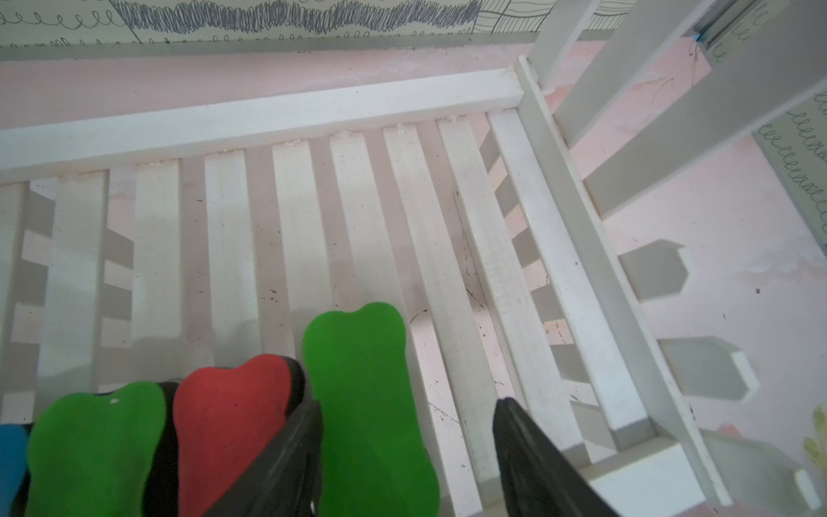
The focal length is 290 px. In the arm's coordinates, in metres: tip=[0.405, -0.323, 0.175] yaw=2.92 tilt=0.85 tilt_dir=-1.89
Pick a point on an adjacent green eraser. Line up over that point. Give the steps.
Adjacent green eraser: pixel (377, 469)
Spot straight below the gripper: (406, 414)
Error right in the picture ≈ -0.010 m
Error up in the picture ≈ -0.015 m
Picture right, in the arm's axes = (cos(yaw), sin(yaw)) = (cos(2.92), sin(2.92)) = (-0.976, 0.220)
Picture up, in the arm's axes = (-sin(yaw), cos(yaw)) = (-0.220, -0.976)
Move = error right × picture right + error up × picture up = -0.010 × (-0.976, 0.220) + (-0.015) × (-0.220, -0.976) = (0.013, 0.012) m
Goal = tip + move = (0.405, -0.323) + (0.013, 0.012) = (0.418, -0.311) m
Length of the move = √(0.013² + 0.012²) = 0.018 m
Already lined up (within 0.02 m)? 0.018 < 0.02, so yes
